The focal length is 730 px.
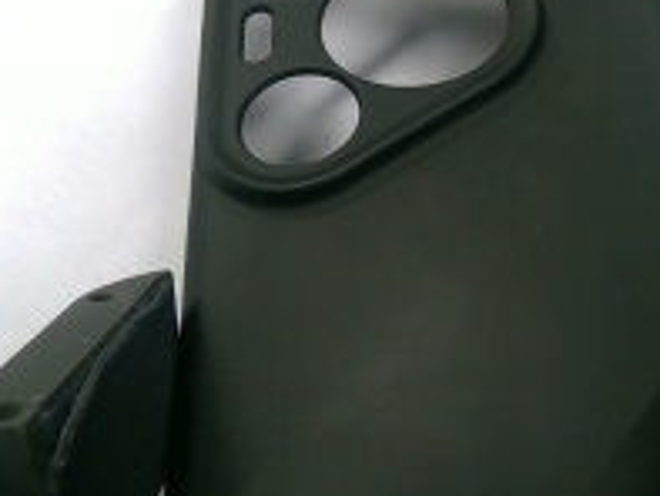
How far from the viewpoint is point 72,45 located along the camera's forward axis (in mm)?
140

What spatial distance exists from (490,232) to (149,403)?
0.046 meters

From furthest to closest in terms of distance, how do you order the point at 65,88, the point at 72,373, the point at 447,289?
1. the point at 65,88
2. the point at 447,289
3. the point at 72,373

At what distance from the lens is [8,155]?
128mm

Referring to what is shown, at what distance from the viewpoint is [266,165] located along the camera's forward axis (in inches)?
3.83

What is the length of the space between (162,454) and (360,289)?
0.030 meters

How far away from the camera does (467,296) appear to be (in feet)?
0.289

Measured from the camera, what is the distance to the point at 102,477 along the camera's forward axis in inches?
2.79

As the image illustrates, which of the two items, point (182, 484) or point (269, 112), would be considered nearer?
point (182, 484)

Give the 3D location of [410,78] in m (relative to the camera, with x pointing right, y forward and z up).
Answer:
(0.012, 0.109, 0.025)

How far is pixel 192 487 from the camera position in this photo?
0.274 feet

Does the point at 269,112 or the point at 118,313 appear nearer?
the point at 118,313

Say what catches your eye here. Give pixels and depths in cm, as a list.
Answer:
- case [467, 390]: 8.3 cm

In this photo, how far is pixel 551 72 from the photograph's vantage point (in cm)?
10.0

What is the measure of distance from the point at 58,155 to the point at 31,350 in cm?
6.1

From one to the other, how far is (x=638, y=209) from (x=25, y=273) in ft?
0.297

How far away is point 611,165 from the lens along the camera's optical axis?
93mm

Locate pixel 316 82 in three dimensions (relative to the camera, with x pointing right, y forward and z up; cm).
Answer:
(-0.2, 10.8, 2.4)
